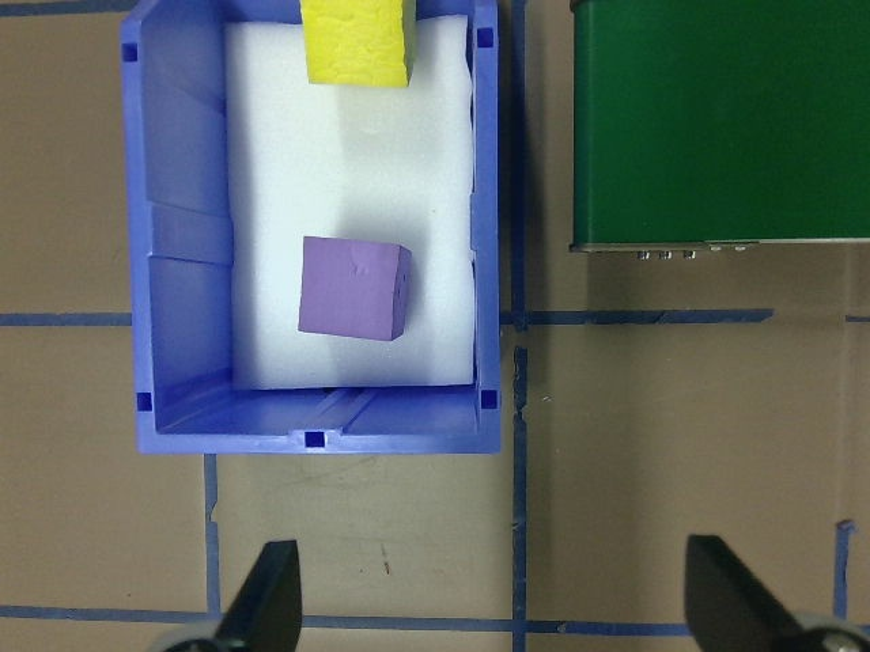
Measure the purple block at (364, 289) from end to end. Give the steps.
Real span ≈ 6.9 cm
Endpoints: (302, 284), (408, 293)
Span in the image = sqrt((408 - 302)^2 + (293 - 284)^2) = 106 px
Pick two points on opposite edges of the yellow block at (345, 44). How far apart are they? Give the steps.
Real span ≈ 6.5 cm
Endpoints: (305, 44), (413, 44)
Span in the image = 413 - 305 = 108 px
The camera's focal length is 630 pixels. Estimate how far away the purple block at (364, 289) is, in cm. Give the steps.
Depth = focal length * real span / span in the image = 630 * 6.9 / 106 = 41.0 cm
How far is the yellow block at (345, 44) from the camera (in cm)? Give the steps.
Depth = focal length * real span / span in the image = 630 * 6.5 / 108 = 37.9 cm
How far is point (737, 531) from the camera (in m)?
0.464
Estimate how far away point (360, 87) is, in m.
0.425
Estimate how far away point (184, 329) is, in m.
0.367
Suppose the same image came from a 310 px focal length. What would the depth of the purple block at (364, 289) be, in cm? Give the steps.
Depth = focal length * real span / span in the image = 310 * 6.9 / 106 = 20.2 cm
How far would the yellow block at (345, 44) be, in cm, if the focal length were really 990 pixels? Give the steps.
Depth = focal length * real span / span in the image = 990 * 6.5 / 108 = 59.6 cm
